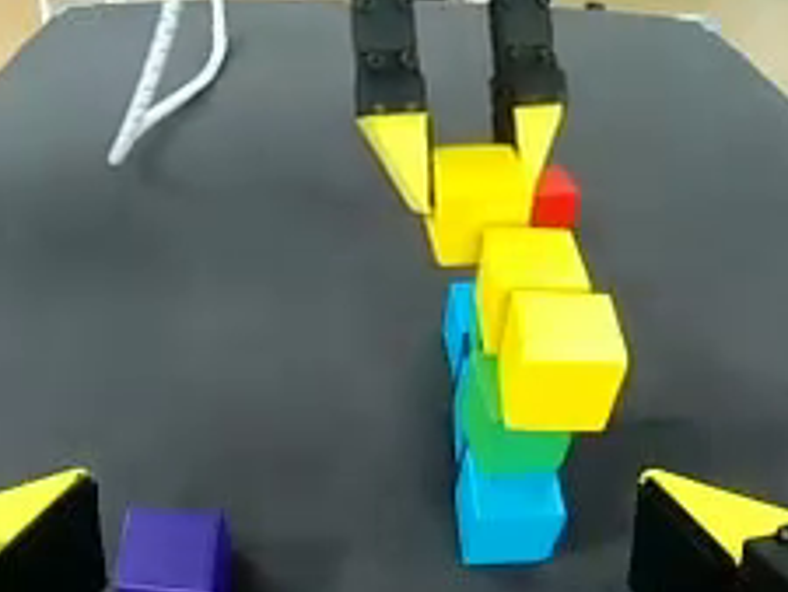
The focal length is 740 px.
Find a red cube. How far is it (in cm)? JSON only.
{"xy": [562, 197], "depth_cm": 37.7}
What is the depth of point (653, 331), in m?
0.33
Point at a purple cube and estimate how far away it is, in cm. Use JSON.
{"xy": [173, 572], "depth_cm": 19.1}
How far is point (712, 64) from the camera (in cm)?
62.6
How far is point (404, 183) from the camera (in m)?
0.26
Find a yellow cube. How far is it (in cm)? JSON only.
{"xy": [562, 362], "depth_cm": 19.2}
